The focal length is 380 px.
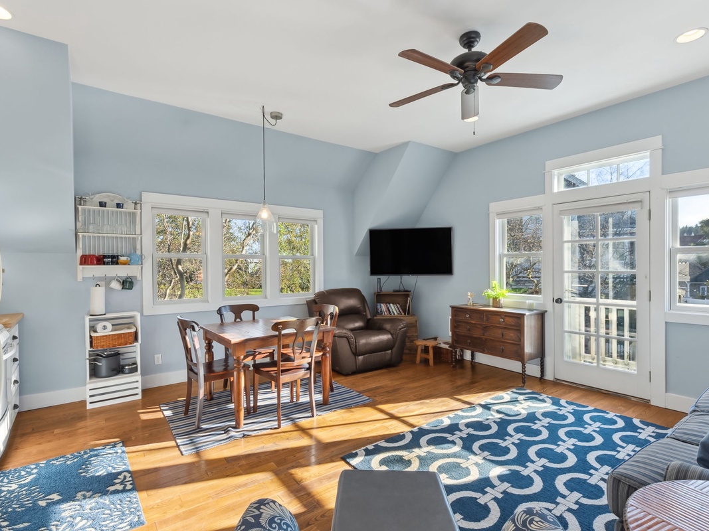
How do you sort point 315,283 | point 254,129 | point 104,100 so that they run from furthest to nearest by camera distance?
point 315,283 > point 254,129 > point 104,100

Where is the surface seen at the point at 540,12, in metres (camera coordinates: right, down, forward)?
(1.16, -1.58, 2.38)

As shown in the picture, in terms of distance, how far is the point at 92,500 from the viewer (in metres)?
2.24

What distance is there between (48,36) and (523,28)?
10.1 ft

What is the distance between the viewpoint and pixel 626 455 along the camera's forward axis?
2627 millimetres

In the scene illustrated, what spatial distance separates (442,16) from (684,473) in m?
2.64

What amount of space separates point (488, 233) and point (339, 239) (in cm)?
215

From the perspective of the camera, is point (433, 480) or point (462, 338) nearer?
point (433, 480)

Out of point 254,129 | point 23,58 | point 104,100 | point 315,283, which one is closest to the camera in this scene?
point 23,58

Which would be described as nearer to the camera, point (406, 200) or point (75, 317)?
point (75, 317)

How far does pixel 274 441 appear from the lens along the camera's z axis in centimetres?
296

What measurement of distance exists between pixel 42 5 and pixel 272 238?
327 cm

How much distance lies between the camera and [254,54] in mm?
2846

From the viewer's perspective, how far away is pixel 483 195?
5156 millimetres

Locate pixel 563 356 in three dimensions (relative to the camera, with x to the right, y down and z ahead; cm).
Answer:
(237, 103, 434)

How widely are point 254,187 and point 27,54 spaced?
2.60 meters

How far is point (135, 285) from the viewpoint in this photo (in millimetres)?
4227

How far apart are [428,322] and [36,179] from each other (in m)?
4.93

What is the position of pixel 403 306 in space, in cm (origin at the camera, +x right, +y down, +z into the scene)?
(75, 64, 590)

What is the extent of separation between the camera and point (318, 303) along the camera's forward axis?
534cm

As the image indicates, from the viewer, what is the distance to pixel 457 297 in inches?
217

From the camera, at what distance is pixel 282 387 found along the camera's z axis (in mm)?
4390
